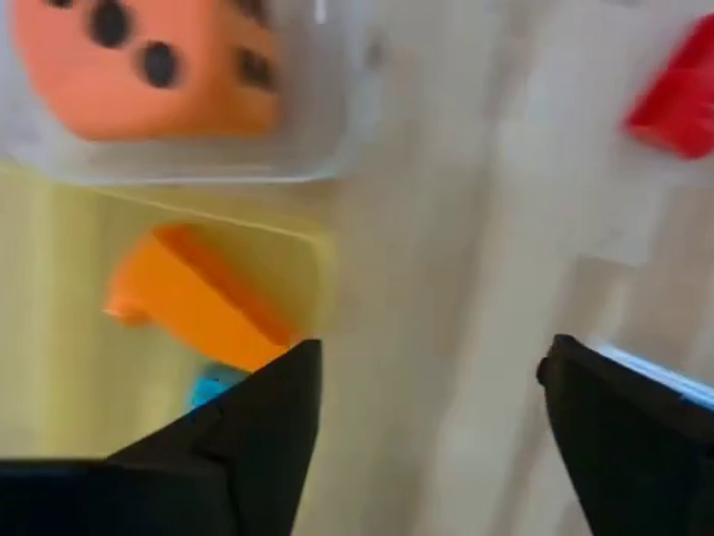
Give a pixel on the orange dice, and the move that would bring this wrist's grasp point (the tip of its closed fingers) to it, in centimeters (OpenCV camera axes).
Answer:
(148, 67), offset (-9.4, -9.4, 7.4)

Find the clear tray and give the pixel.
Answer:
[341, 104]

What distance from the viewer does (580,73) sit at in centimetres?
24.4

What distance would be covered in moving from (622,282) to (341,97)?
19.1 centimetres

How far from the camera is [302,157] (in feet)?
0.887

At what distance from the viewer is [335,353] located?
0.979 feet

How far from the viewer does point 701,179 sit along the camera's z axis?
0.822ft

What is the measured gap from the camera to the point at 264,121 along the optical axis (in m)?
0.215

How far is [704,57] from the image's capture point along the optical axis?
21.7 cm

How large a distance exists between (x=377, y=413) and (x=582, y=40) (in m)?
0.243

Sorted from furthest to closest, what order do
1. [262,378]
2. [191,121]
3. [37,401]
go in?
[37,401] > [191,121] > [262,378]

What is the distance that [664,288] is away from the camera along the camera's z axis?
0.877 ft

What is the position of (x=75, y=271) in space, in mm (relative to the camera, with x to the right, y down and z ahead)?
(-170, 2, 301)

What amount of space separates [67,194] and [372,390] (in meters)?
0.214

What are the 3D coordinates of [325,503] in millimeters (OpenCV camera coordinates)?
(-21, 161, 328)

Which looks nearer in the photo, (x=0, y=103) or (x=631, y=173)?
(x=631, y=173)

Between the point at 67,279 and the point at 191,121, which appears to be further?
the point at 67,279

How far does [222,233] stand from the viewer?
285 millimetres

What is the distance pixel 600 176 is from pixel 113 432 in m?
0.343
